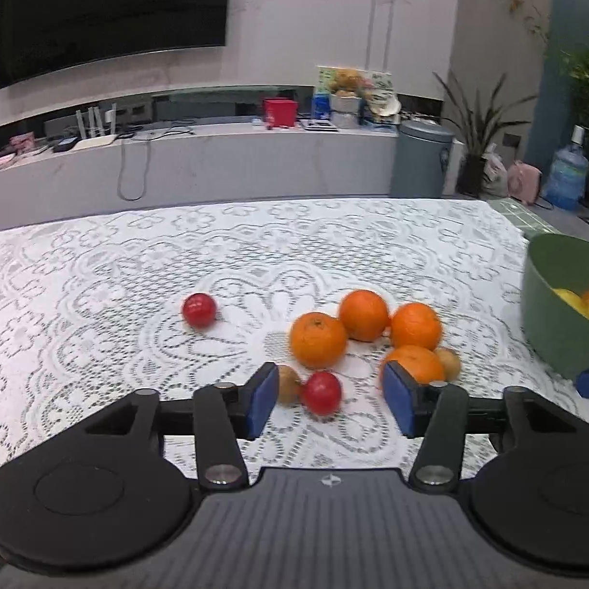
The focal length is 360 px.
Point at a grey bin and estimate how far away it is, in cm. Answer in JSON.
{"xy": [423, 147], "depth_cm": 141.4}
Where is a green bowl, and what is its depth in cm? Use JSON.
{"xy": [563, 337], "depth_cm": 25.3}
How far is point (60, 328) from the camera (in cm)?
27.7
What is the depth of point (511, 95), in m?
1.85
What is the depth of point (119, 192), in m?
1.36
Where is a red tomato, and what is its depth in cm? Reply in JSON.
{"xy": [321, 391], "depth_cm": 23.6}
